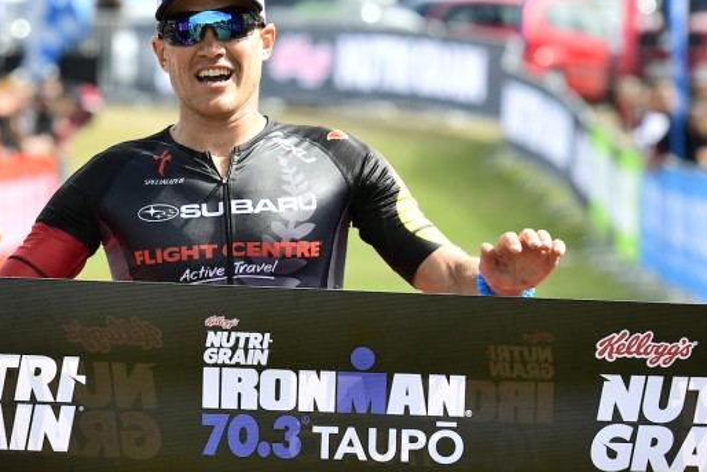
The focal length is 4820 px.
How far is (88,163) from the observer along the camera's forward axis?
1080cm

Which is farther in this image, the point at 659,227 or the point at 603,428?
the point at 659,227

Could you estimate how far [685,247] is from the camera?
136ft

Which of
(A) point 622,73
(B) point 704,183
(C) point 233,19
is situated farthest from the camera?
(A) point 622,73

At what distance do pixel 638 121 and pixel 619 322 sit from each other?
4419 cm

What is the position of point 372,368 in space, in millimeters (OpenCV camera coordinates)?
(41, 290, 10603)

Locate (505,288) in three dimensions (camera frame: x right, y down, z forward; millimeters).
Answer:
(327, 112, 10381)

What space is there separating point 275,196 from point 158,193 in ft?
0.86

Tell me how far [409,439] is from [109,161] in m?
0.92

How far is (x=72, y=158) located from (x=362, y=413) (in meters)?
48.2

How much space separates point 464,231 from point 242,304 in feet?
140

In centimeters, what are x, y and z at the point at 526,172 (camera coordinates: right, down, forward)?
(219, -80, 6129)

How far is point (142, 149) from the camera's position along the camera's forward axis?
10779 millimetres

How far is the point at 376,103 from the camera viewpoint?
73.0m

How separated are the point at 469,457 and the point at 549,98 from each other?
4759cm

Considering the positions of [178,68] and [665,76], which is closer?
[178,68]

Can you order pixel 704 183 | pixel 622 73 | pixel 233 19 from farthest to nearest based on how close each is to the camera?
pixel 622 73 → pixel 704 183 → pixel 233 19

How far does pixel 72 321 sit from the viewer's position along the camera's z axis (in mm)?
10577

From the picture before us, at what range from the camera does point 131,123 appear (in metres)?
70.4

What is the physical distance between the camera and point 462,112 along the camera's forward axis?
71298 millimetres

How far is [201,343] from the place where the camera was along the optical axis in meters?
10.5

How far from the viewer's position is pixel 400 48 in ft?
237
